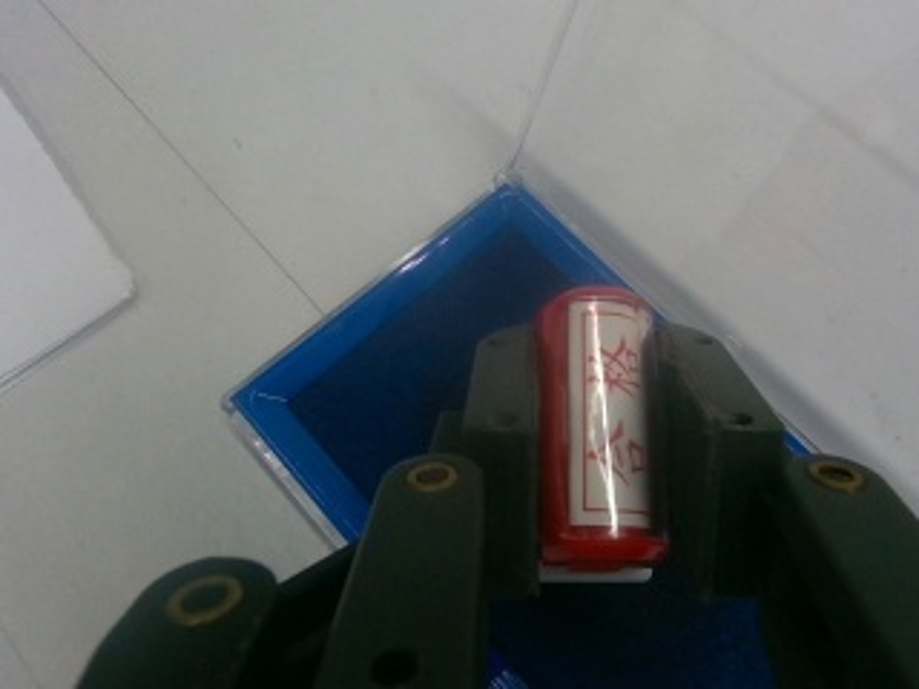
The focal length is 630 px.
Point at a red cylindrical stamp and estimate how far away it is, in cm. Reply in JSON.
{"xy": [601, 535], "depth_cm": 8.7}
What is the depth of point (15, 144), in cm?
16.8
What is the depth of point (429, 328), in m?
0.141
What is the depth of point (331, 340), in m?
0.137
